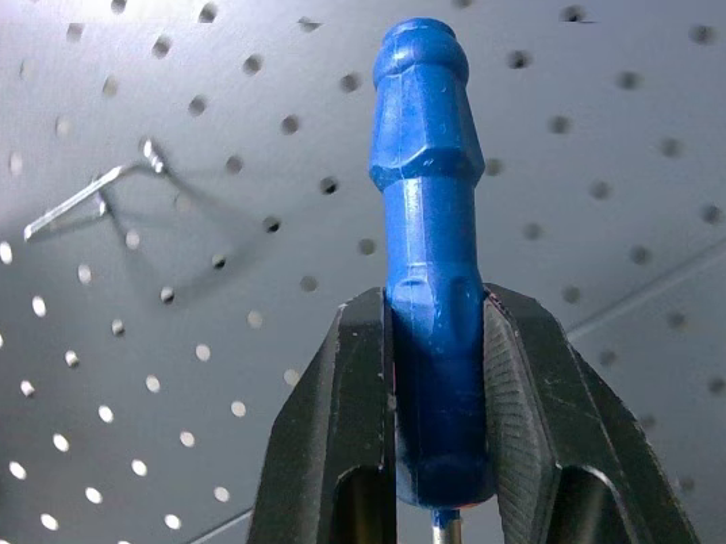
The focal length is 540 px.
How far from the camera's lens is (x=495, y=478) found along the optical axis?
81mm

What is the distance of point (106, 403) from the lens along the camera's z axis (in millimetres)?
241

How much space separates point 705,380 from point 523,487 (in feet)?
0.580

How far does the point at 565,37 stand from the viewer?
18.9 cm

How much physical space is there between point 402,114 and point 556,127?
0.382 ft

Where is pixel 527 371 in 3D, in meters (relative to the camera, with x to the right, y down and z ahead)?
(0.022, 0.013, 0.071)

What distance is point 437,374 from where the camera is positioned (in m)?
0.088

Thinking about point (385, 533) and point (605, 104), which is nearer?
point (385, 533)

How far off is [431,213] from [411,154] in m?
0.011

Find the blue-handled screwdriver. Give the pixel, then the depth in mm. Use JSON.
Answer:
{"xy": [425, 256], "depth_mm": 93}

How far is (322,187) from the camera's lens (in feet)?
0.699

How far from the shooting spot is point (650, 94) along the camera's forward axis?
18.7 centimetres

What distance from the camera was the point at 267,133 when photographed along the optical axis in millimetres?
214

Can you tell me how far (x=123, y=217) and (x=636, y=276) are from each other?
209mm

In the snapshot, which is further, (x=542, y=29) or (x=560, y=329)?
(x=542, y=29)

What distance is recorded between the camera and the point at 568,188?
0.197 meters

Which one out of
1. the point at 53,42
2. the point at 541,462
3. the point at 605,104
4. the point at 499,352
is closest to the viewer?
the point at 541,462

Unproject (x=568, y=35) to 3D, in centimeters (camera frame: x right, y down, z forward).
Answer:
(7.5, -8.7, 18.9)
